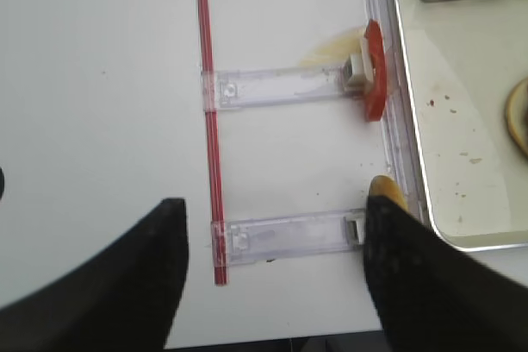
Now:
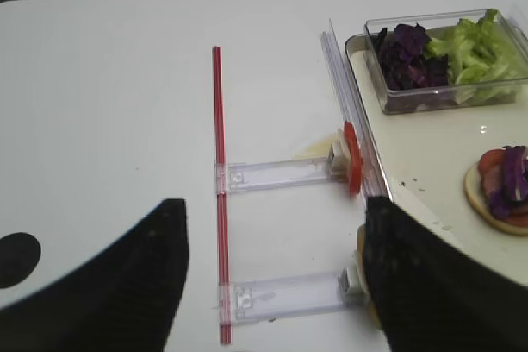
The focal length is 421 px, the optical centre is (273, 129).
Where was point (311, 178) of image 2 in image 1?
[321, 94]
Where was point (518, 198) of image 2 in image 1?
out of view
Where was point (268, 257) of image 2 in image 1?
[267, 191]
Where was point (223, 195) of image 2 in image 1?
[213, 113]
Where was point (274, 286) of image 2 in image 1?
[273, 225]
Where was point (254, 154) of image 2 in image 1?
[249, 57]
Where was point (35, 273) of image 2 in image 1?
[1, 205]
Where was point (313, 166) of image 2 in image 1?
[323, 77]
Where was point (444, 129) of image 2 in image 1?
[495, 27]
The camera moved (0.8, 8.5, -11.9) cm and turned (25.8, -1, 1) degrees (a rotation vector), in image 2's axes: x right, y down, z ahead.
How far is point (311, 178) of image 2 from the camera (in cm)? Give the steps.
In image 1: (321, 94)
Lens distortion: small
Corrected for the turn = (321, 94) rotated by (-25.8, 1, -1) degrees = (333, 290)
Parallax in y = 290 − 178 = 112 px
Pixels from centre = 290 − 129 = 161 px
Depth = (focal length × move down − pixels from centre × move ahead) ÷ parallax = (421 × 8.5 − 161 × (-11.9)) ÷ 112 = (3578.5 − (-1915.9)) ÷ 112 = 5494.4 ÷ 112 = 49.1 cm
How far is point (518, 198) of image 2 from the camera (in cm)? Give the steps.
In image 1: out of view, so can't triangulate
Depth by eye ≈ 42.1 cm
